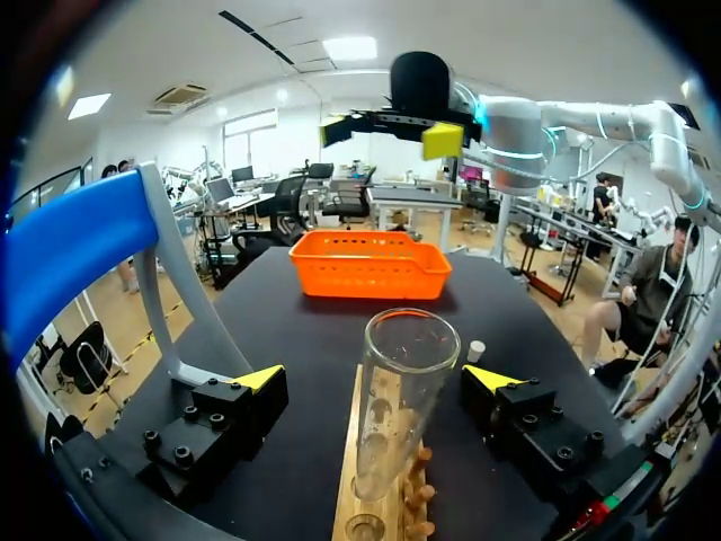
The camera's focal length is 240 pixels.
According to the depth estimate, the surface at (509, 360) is 0.31 m from the camera.
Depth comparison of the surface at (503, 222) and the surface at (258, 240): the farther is the surface at (503, 222).
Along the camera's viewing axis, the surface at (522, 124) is 0.25 m out.
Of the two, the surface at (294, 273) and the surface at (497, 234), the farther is the surface at (497, 234).
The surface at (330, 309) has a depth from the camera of 0.41 m.
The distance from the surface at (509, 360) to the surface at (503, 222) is 2.28 m.
